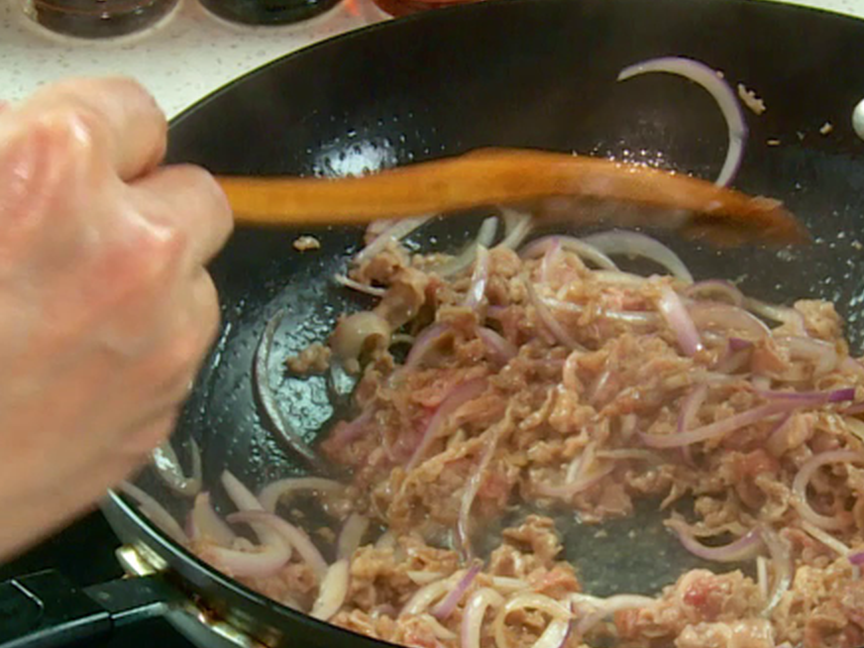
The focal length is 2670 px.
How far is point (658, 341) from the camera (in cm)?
75.2
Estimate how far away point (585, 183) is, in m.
0.791
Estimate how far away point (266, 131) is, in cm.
76.0
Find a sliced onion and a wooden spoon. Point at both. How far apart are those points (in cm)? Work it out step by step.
Sliced onion: pixel (270, 397), depth ≈ 74.9 cm
Wooden spoon: pixel (460, 185), depth ≈ 74.7 cm
Difference in the image plane ≈ 8.0 cm
Depth difference = 74.9 - 74.7 = 0.2 cm
Total distance = √(difference in the image plane² + depth difference²) = √(8.0² + 0.2²) = 8.0 cm
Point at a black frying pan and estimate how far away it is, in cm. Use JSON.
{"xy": [849, 266], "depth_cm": 78.1}
